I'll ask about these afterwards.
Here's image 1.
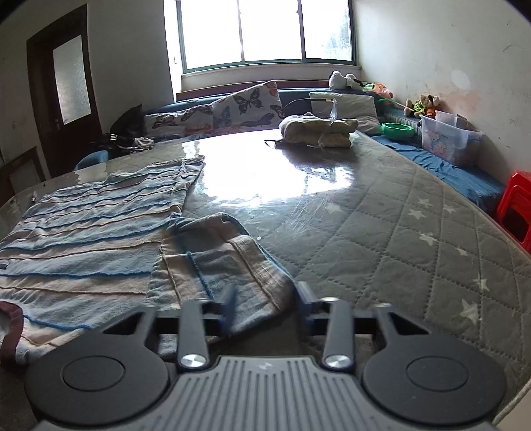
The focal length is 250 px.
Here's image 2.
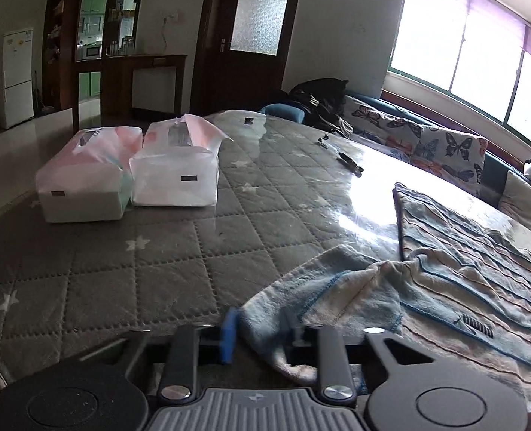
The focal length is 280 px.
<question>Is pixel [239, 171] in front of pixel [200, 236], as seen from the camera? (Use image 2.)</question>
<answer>no</answer>
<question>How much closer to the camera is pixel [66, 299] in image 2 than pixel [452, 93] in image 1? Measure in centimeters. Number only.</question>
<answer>105.7</answer>
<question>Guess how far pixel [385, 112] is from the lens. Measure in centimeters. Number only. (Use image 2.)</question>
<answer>179.7</answer>
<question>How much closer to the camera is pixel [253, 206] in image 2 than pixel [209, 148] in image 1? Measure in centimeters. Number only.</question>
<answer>21.9</answer>
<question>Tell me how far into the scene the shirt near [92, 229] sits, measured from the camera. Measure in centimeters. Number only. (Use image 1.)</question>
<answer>27.1</answer>
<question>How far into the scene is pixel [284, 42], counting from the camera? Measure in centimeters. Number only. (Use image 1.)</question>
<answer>222.6</answer>
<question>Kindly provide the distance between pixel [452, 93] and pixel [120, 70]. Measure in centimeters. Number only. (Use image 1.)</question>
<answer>272.3</answer>
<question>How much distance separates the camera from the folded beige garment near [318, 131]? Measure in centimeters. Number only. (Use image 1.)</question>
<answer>45.3</answer>
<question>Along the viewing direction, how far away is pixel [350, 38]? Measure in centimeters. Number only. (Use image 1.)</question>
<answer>218.7</answer>
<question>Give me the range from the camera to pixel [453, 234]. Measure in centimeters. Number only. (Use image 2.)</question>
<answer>33.6</answer>
